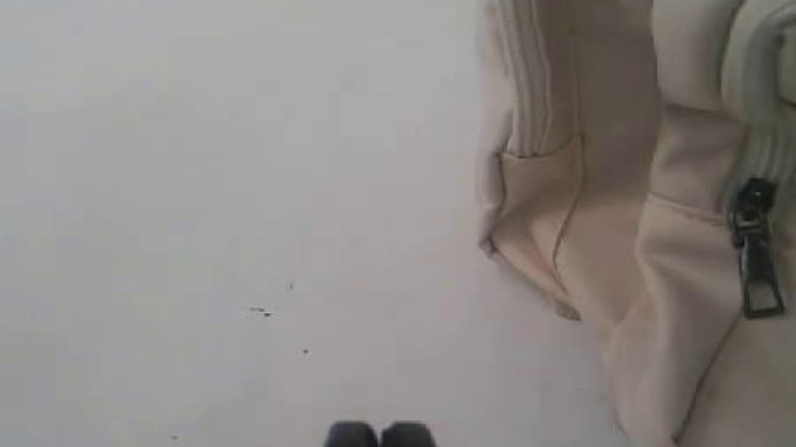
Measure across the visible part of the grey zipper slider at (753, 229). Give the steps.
Physical span ~ 4.0 cm
Opposite edges: (750, 179), (760, 317)
Span in the image = sqrt((760 - 750)**2 + (317 - 179)**2) = 138 px
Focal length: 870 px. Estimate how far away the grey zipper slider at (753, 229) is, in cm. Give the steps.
Distance from the camera = focal length * physical span / span in the image = 870 * 4.0 / 138 = 25.2 cm
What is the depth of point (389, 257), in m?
0.339
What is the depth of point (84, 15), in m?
0.508
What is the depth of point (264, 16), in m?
0.493
